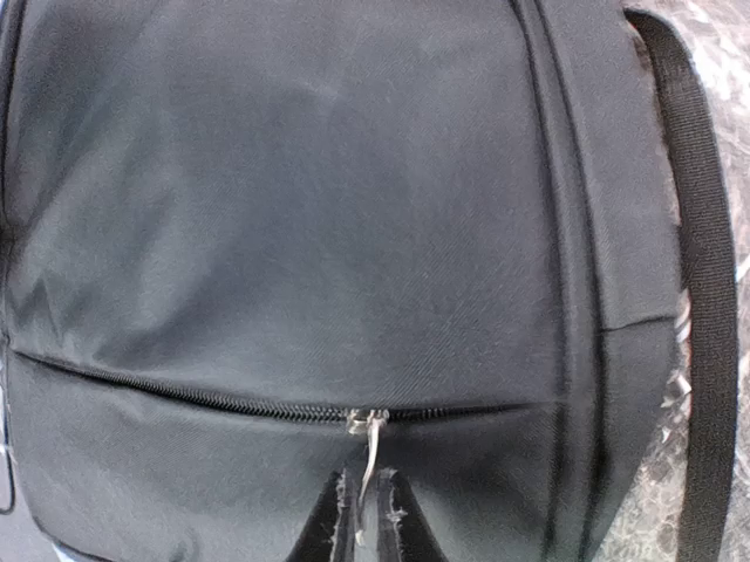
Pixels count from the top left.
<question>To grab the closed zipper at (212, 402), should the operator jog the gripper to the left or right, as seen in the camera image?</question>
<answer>left</answer>
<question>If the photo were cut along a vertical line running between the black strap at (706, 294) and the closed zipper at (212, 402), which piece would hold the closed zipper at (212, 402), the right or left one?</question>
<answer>left</answer>
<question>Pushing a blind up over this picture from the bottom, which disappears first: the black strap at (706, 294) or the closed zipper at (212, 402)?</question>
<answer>the closed zipper</answer>
